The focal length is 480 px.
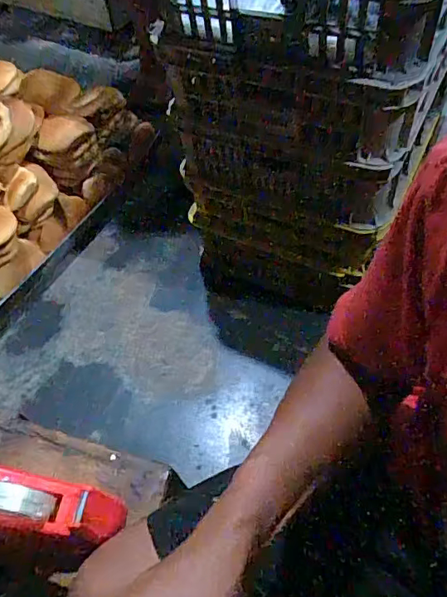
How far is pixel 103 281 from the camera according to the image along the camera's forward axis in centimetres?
118.5

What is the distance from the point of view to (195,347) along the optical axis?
1.06 m

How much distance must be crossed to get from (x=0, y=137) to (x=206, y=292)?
610 millimetres

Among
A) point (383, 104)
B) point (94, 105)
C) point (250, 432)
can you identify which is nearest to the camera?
point (383, 104)

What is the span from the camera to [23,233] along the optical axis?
1.14 metres

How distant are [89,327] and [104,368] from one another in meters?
0.12

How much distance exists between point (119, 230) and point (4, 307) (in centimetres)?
32.7

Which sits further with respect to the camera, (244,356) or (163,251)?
(163,251)

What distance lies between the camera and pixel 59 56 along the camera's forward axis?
2453 mm

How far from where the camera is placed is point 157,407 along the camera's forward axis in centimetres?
95.7

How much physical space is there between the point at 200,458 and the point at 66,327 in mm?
434

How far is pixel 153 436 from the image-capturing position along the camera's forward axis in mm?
933

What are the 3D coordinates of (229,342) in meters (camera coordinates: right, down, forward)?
(0.013, 0.095, 1.062)

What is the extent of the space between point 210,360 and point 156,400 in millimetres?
138

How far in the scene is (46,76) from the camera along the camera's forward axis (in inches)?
58.27

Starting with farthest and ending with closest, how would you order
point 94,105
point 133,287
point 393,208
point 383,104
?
point 94,105 → point 133,287 → point 393,208 → point 383,104

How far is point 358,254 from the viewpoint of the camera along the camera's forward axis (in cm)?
90.0

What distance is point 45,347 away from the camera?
1.08 meters

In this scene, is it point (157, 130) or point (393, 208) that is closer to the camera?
point (393, 208)

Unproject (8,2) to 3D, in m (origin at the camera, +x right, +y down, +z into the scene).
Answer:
(-0.979, -1.343, 2.087)

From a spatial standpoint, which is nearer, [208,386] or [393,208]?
[393,208]

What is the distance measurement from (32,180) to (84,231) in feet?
0.56

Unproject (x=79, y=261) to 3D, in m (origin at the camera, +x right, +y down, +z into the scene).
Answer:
(-0.356, -0.093, 1.192)
